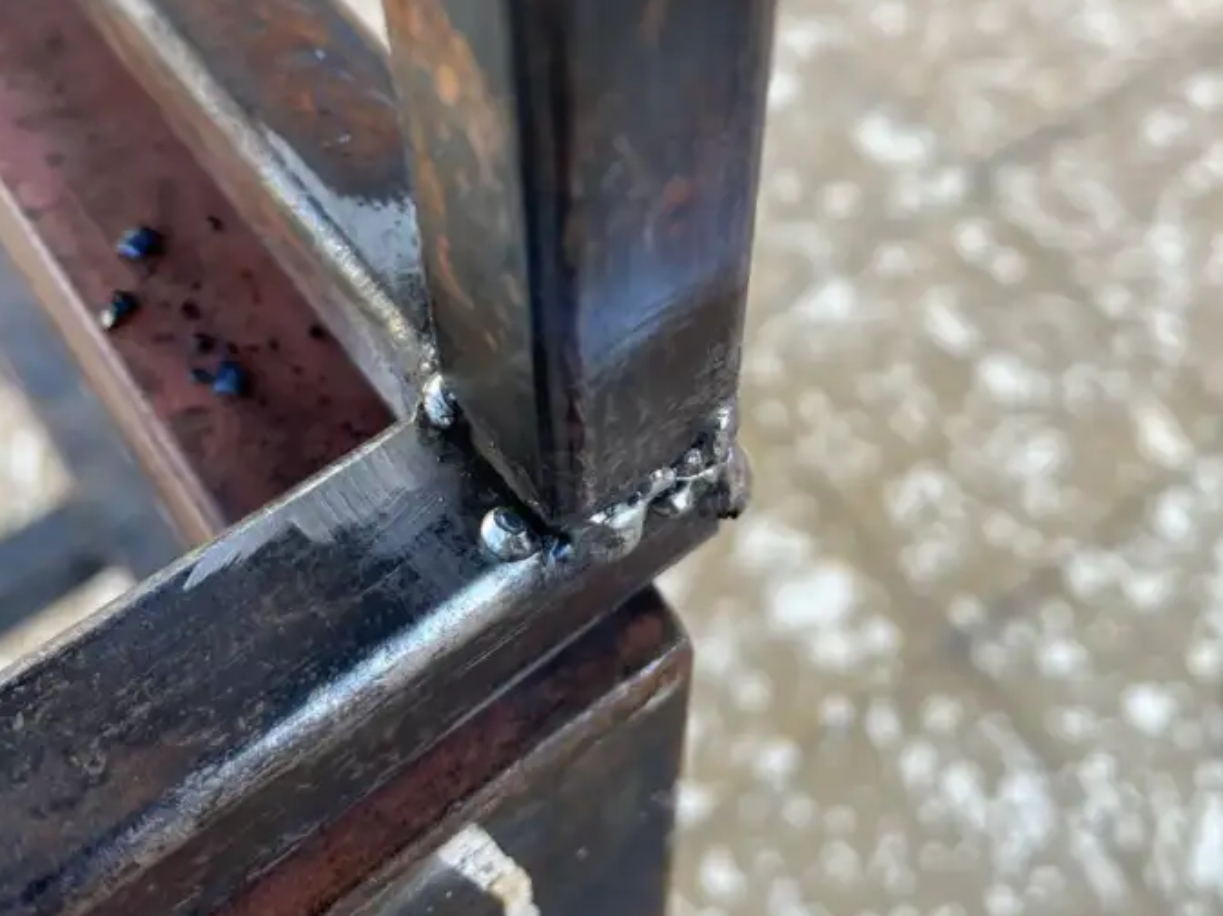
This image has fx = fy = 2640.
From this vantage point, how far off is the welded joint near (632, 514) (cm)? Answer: Approx. 26.7 cm
